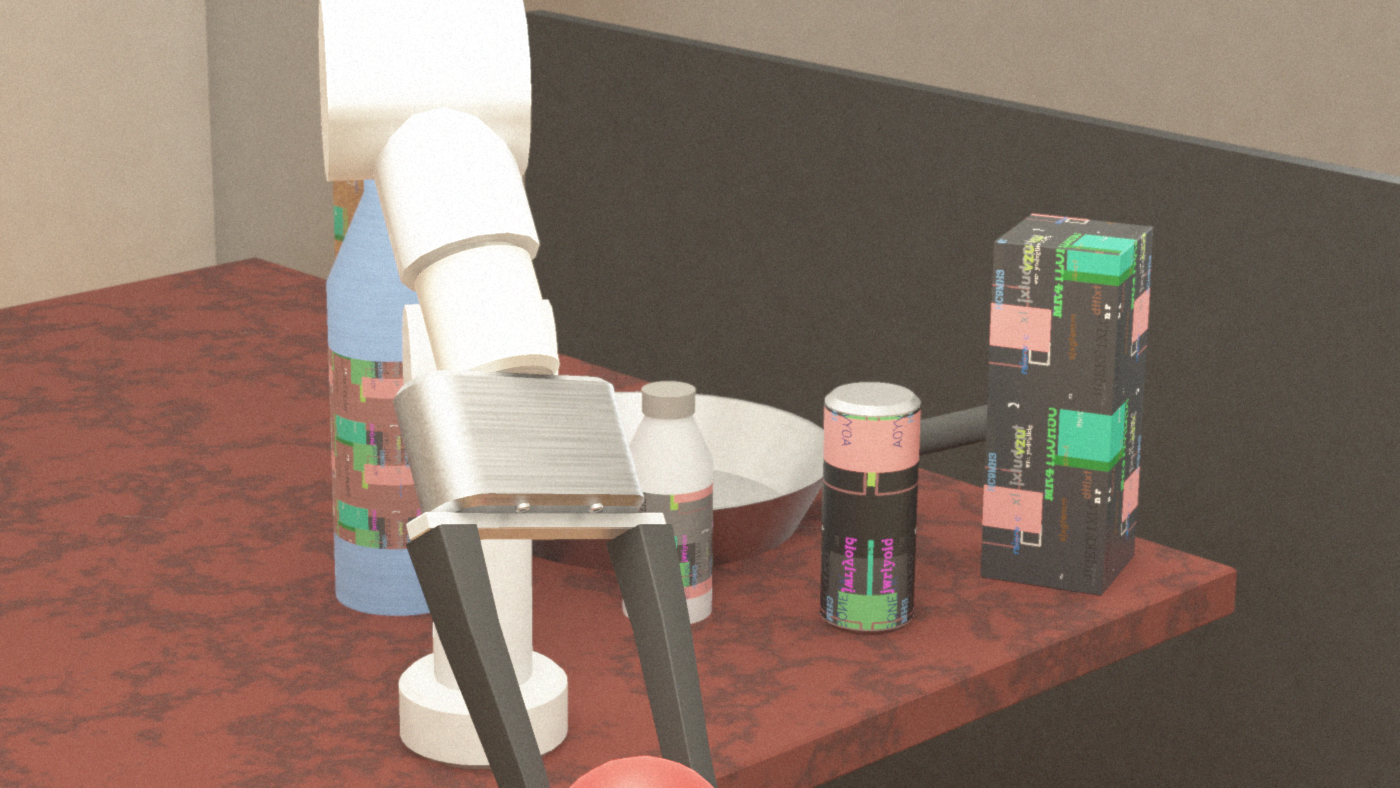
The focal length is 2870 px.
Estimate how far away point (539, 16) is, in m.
2.54
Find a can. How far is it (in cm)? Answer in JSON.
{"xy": [869, 507], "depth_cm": 157.6}
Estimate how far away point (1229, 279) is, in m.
2.05
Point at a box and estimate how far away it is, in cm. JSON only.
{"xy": [1065, 402], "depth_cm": 163.9}
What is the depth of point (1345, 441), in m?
2.00
